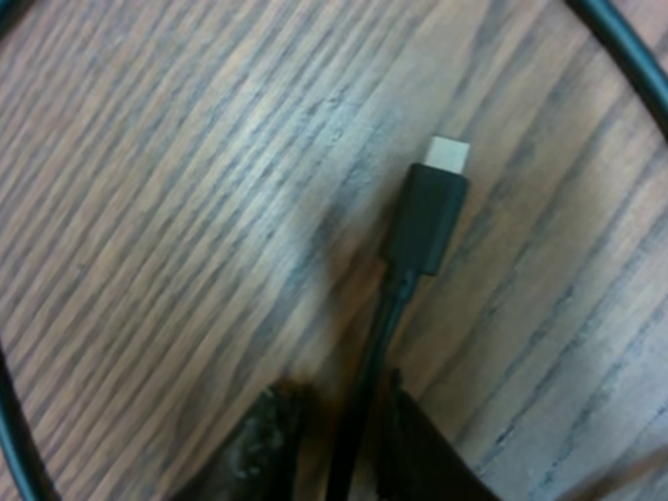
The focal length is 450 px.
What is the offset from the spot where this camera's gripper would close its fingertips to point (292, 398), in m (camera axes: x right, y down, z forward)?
(-0.011, -0.002, 0.003)

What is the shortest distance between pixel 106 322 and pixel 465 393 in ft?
0.275

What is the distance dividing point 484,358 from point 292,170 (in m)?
0.058

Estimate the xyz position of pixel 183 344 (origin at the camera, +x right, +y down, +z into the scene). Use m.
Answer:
(-0.035, 0.022, 0.105)

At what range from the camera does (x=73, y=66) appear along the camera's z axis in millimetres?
104

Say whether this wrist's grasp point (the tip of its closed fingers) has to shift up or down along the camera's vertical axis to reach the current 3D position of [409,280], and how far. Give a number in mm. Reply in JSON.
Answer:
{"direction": "up", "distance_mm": 28}

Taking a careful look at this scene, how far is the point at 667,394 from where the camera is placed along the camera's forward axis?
0.303ft

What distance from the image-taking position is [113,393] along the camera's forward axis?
108mm

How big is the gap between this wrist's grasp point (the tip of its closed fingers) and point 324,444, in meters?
0.012

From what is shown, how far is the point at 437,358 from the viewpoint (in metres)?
0.098

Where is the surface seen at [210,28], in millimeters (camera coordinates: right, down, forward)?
(-27, -49, 99)

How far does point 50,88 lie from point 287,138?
5.7 cm

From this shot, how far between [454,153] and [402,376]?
49 millimetres

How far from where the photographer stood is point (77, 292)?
0.352ft

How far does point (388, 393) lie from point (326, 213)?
0.040 metres

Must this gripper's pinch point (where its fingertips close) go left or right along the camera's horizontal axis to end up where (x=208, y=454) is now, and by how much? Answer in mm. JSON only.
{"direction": "left", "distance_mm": 32}

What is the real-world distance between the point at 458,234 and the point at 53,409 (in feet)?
0.342

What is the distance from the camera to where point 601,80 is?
90 mm

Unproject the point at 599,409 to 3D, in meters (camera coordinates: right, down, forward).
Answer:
(0.056, 0.034, 0.094)

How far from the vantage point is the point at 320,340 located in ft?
0.330

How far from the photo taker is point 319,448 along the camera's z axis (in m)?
0.102

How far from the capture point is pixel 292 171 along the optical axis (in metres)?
0.099
